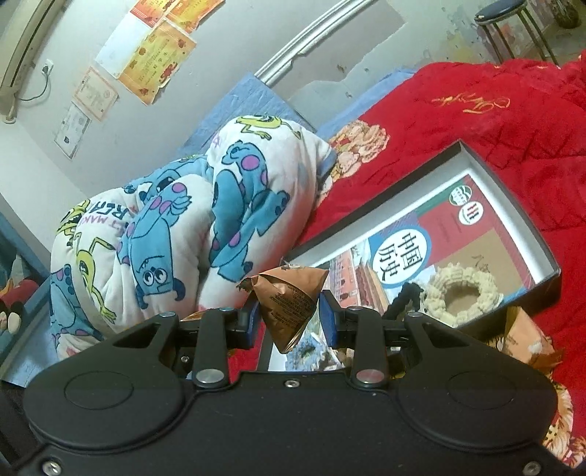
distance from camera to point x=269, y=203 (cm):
48.5
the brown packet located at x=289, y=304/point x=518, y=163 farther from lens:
point x=518, y=163
